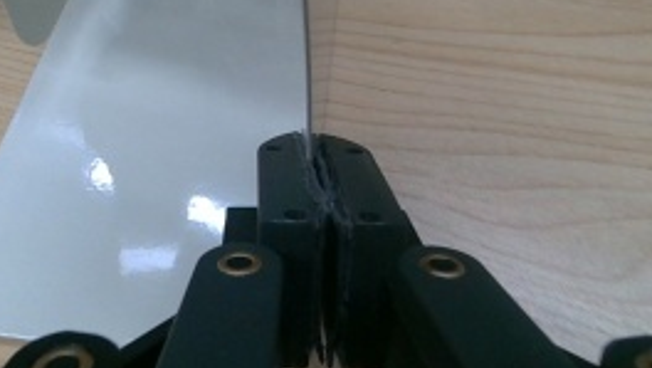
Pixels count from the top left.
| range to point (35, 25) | 15.9 centimeters. |
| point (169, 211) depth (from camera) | 11.5 centimeters. |
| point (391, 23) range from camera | 15.7 centimeters. |
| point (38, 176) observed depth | 12.4 centimeters. |
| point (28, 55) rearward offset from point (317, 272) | 7.9 centimeters. |
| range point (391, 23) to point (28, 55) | 11.2 centimeters. |
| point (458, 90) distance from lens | 14.4 centimeters. |
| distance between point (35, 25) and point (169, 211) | 9.2 centimeters. |
